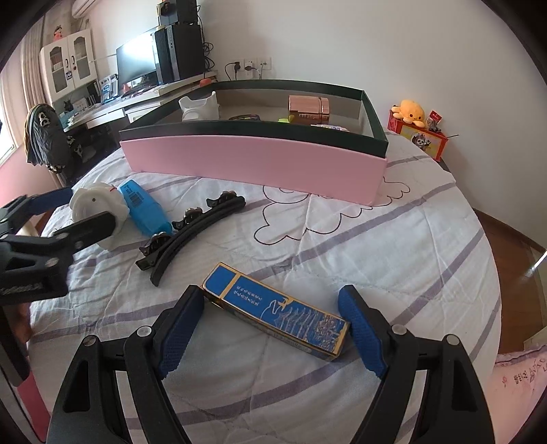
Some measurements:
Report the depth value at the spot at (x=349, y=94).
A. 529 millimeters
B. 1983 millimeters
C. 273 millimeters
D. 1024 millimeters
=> C
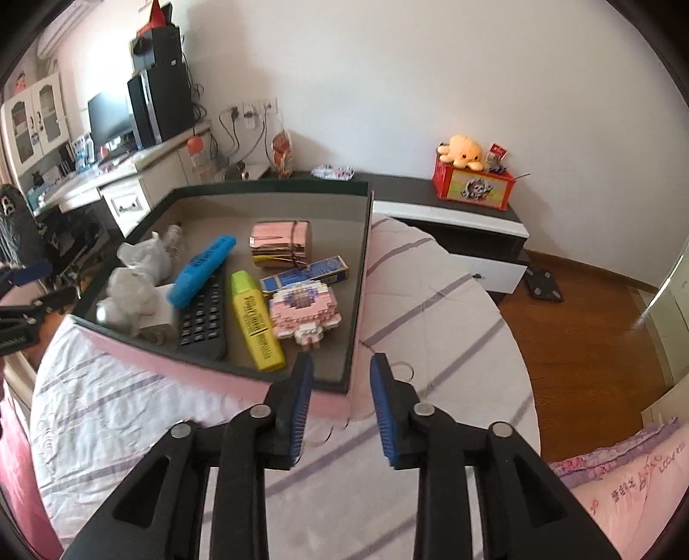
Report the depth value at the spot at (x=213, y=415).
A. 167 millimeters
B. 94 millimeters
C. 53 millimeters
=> A
